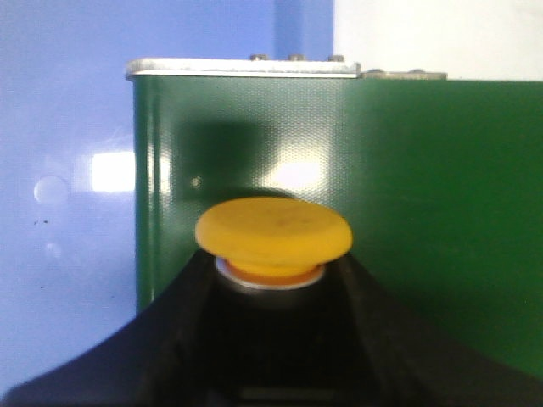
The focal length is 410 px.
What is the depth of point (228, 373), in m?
0.108
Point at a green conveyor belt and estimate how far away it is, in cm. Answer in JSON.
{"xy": [407, 203], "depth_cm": 15.3}
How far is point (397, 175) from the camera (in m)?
0.152
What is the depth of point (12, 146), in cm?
20.4
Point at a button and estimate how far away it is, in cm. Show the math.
Pixel: (273, 236)
Edge pixels: (195, 237), (352, 237)
Size in the image = 352 - 195 = 157 px
True size ~ 4.4 cm
Distance from the camera = focal length * true size / size in the image = 410 * 4.4 / 157 = 11.5 cm
